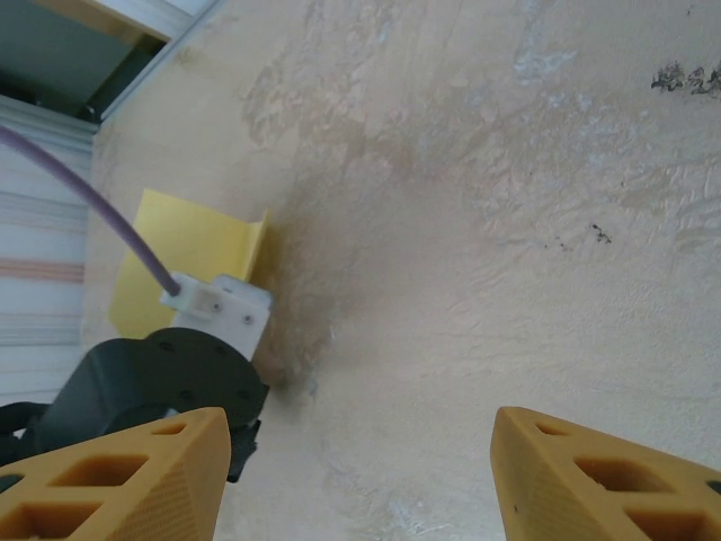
Where is the pale yellow paper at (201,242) left-right relative to the gripper fingers, and how far?
left by 0.130 meters
What's the forward offset of the pale yellow paper from the fingertips along the tool axis?
around 0.257 meters
